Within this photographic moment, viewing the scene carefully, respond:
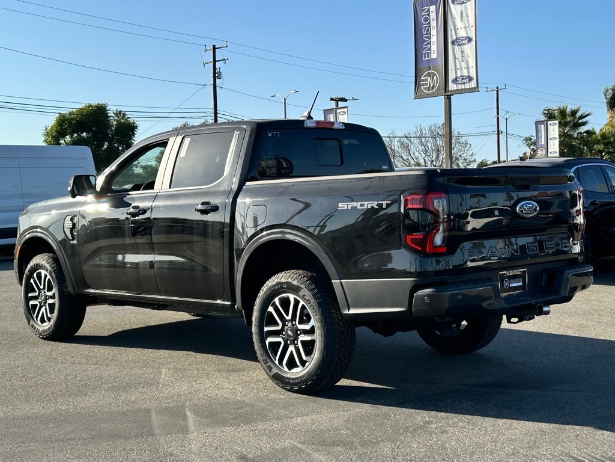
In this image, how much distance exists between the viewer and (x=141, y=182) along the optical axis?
6387 millimetres

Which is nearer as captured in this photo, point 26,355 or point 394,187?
point 394,187

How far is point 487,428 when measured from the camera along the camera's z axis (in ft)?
13.6

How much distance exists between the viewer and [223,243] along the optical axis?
5.37 metres

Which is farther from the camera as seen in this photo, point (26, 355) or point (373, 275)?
point (26, 355)

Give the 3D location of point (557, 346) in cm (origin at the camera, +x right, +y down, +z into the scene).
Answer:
(219, 101, 625)

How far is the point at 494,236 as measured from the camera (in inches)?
183

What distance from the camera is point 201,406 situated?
15.5 ft

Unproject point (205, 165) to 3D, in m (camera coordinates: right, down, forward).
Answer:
(-0.82, -0.53, 5.77)

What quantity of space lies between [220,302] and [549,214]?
2.51 metres

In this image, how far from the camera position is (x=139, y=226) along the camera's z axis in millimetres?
6066

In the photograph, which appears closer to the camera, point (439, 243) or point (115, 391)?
point (439, 243)

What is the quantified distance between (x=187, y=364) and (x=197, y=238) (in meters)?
1.14

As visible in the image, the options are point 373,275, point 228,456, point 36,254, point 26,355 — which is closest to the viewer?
point 228,456

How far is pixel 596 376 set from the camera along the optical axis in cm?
524

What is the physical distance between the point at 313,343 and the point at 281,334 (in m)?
0.28

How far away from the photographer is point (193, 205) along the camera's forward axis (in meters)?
5.61

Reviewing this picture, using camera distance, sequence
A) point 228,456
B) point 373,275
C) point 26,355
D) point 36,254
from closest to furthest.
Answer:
point 228,456 → point 373,275 → point 26,355 → point 36,254

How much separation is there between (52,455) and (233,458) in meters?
0.99

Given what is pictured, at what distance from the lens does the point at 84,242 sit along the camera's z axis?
6.62 meters

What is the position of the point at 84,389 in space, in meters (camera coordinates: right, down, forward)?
(-1.63, 1.16, 5.23)

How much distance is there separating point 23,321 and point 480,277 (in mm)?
5719

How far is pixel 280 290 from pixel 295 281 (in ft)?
0.53
